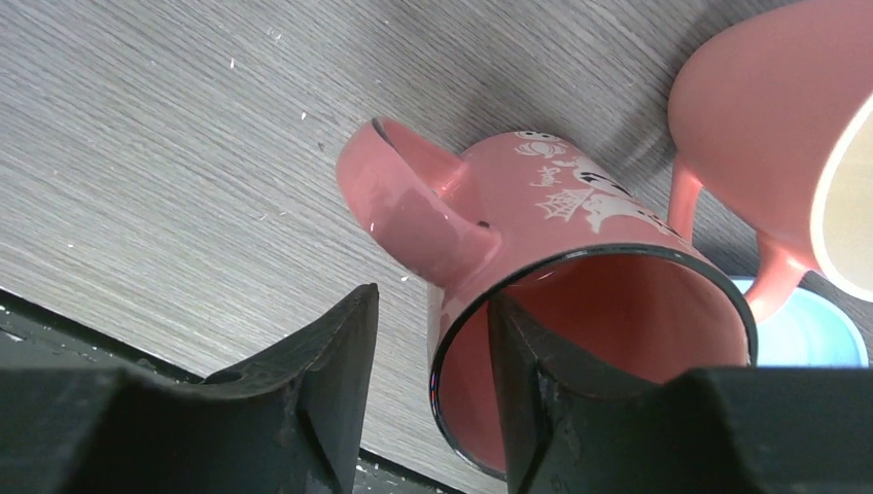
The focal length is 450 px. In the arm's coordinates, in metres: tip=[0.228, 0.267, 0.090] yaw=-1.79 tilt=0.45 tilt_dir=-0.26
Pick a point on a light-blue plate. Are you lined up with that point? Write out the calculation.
Light-blue plate: pixel (807, 334)
Where the gripper would land: (429, 298)
Gap right in the image ≈ 0.212 m
Gap up in the image ≈ -0.068 m
Image right, in the arm's axes = (cos(yaw), sin(yaw)) = (cos(-1.79), sin(-1.79)) = (-0.217, -0.976)
Image up, in the arm's axes = (-sin(yaw), cos(yaw)) = (0.976, -0.217)
Move = gap right * image right + gap up * image up = 0.212 * (-0.217, -0.976) + (-0.068) * (0.976, -0.217) = (-0.112, -0.192) m
New position = tip + move = (0.228, 0.267) + (-0.112, -0.192) = (0.116, 0.075) m
Distance to move = sqrt((-0.112)^2 + (-0.192)^2) = 0.222 m
Lined up (within 0.02 m)? 0.222 >= 0.02, so no
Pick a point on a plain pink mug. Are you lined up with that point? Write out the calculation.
Plain pink mug: pixel (771, 95)
Where the gripper would land: (429, 298)
Gap right in the image ≈ 0.100 m
Gap up in the image ≈ 0.065 m
Image right, in the arm's axes = (cos(yaw), sin(yaw)) = (cos(-1.79), sin(-1.79)) = (-0.217, -0.976)
Image up, in the arm's axes = (-sin(yaw), cos(yaw)) = (0.976, -0.217)
Move = gap right * image right + gap up * image up = 0.100 * (-0.217, -0.976) + 0.065 * (0.976, -0.217) = (0.042, -0.112) m
New position = tip + move = (0.228, 0.267) + (0.042, -0.112) = (0.270, 0.155) m
Distance to move = sqrt(0.042^2 + (-0.112)^2) = 0.120 m
Lined up (within 0.02 m)? 0.120 >= 0.02, so no
